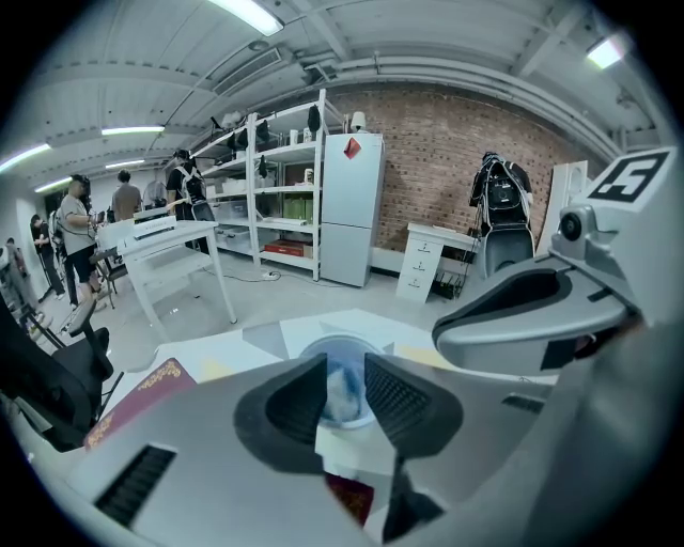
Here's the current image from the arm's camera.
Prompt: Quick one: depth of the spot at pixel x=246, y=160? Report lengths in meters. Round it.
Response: approx. 1.6 meters

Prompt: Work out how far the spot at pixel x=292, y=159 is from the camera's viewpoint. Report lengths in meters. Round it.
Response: approx. 1.8 meters

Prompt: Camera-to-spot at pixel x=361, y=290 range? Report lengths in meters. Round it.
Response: approx. 1.8 meters

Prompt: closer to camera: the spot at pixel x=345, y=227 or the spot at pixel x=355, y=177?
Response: the spot at pixel x=355, y=177

